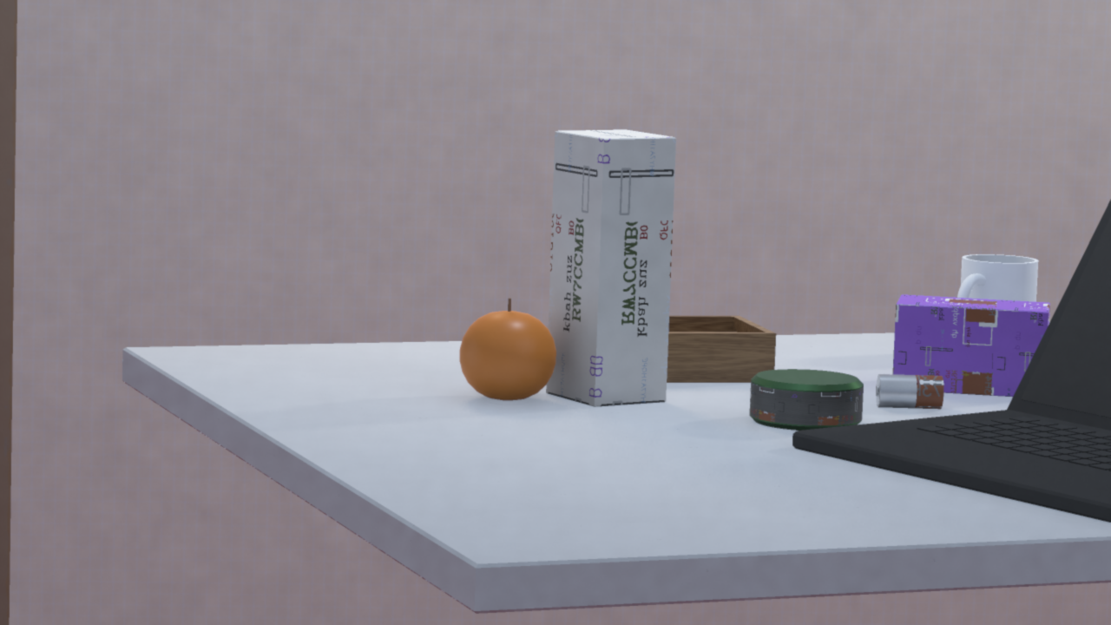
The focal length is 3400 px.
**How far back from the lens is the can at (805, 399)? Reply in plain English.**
About 2.52m from the camera.

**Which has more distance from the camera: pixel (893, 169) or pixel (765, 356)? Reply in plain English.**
Pixel (893, 169) lies farther out.

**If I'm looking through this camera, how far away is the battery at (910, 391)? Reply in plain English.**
Somewhere near 2.64m.

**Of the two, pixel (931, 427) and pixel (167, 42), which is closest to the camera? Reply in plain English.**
It's pixel (931, 427).

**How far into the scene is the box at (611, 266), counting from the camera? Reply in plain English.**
Its depth is about 2.60m.

